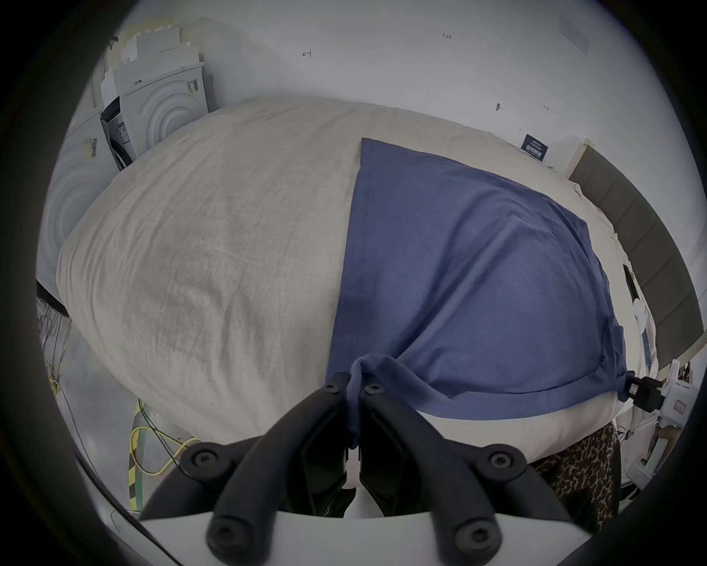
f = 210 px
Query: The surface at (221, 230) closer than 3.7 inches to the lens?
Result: no
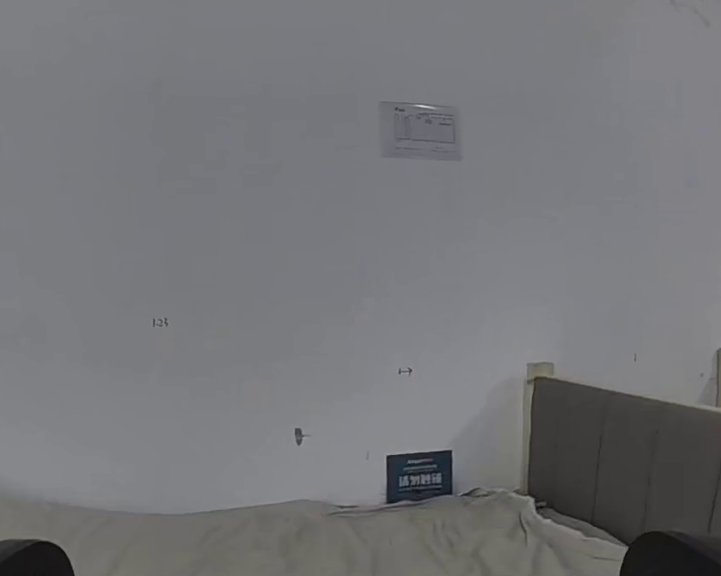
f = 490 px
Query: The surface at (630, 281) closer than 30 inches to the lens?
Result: no
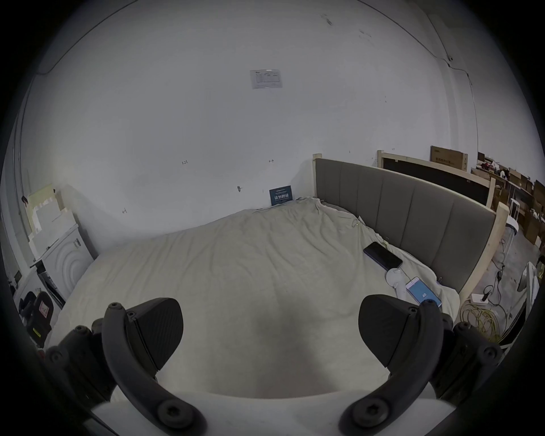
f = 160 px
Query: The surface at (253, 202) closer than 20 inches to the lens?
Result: no
